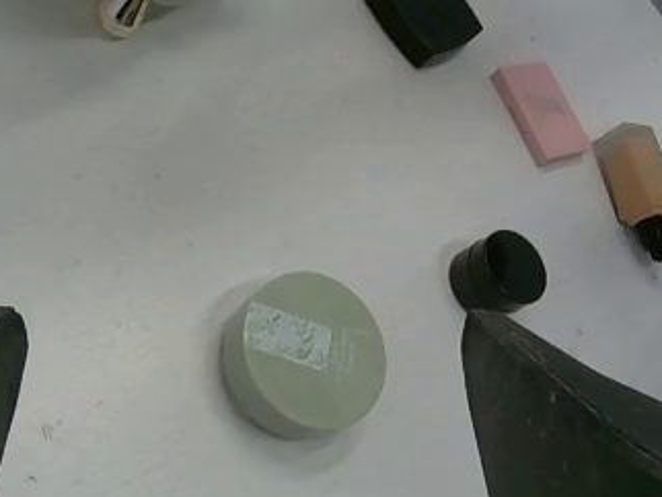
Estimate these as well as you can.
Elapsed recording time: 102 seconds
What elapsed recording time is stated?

The stated elapsed recording time is 102 seconds.

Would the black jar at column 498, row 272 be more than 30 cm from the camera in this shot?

Yep.

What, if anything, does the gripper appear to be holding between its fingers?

The gripper does not appear to be holding anything between its fingers.

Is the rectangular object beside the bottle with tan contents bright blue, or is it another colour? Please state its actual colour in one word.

Pink

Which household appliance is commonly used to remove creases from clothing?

A clothes iron

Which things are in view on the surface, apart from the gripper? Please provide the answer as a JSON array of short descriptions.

["round pale green container", "small black cylindrical object", "pink rectangular object", "bottle with tan contents and a black end", "black block-like object", "partly visible cream-coloured object"]

